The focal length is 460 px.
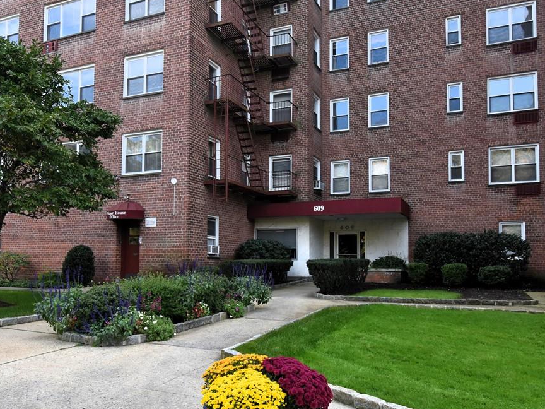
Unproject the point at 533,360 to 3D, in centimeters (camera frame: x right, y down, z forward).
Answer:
(367, 219, 626)

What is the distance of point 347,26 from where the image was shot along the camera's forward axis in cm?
2208

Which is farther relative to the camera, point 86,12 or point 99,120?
point 86,12

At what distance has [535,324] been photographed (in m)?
8.42

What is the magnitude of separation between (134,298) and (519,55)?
18.2 m

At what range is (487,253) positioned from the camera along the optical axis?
1605cm

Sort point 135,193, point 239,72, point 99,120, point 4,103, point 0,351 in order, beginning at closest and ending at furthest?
1. point 0,351
2. point 4,103
3. point 99,120
4. point 135,193
5. point 239,72

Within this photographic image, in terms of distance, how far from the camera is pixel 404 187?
2007 centimetres

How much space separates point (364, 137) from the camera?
2115 centimetres

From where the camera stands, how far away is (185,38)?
16458 millimetres

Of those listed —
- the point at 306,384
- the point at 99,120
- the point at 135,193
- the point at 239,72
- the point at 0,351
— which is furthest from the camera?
the point at 239,72

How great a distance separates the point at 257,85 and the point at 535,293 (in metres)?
14.6

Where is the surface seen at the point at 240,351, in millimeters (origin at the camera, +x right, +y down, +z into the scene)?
(-472, 2193, 6832)

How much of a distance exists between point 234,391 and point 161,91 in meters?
15.1

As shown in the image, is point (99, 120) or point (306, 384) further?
point (99, 120)

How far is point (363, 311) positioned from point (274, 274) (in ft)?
23.5

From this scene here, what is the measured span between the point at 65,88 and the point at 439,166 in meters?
16.1

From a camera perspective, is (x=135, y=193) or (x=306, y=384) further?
(x=135, y=193)

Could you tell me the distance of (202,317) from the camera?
9.44 m

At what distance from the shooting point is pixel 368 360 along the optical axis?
626 centimetres

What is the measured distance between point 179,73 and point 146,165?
3.52 m

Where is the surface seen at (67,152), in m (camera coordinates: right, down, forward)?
(-4.75, -1.21, 10.82)

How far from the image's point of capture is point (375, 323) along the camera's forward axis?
8.64 meters
